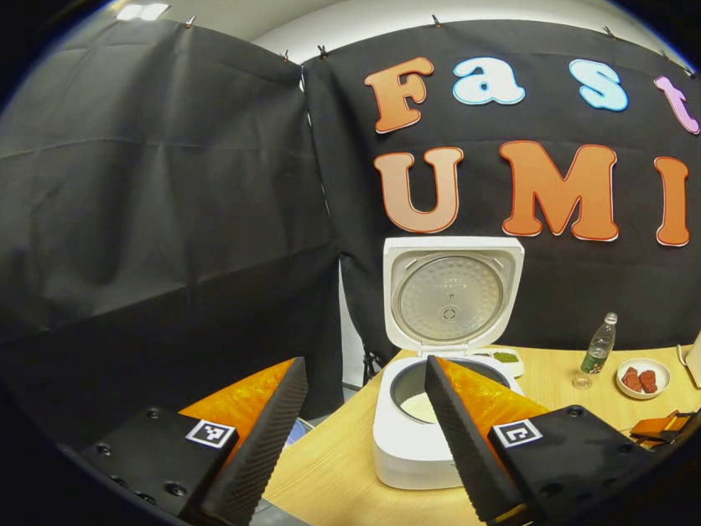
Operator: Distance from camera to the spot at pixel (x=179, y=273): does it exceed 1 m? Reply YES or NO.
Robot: NO
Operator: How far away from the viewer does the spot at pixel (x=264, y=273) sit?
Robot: 0.807 m
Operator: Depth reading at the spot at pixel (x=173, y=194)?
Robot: 0.540 m
